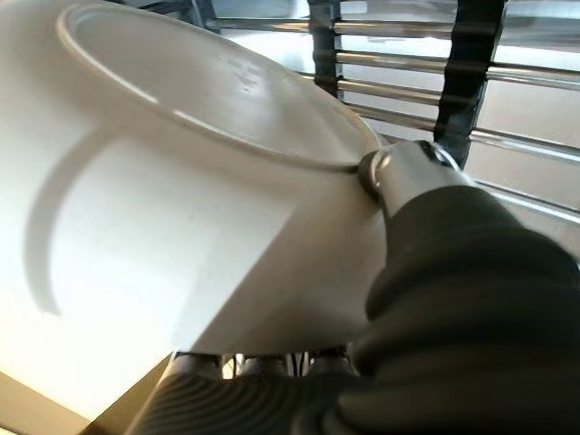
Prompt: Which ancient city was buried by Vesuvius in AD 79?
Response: Pompeii

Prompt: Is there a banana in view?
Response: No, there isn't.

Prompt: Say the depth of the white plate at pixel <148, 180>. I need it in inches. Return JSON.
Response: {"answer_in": 3.0}

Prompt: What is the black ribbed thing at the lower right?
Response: A robot gripper finger

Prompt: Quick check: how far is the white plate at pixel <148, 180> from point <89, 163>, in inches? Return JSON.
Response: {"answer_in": 0.5}

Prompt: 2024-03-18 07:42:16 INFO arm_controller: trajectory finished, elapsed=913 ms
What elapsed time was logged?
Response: The logged elapsed time was 913 ms.

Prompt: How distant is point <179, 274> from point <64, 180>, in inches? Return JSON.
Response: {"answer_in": 1.3}

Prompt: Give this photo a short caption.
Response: Gripper at a white dish by a rack

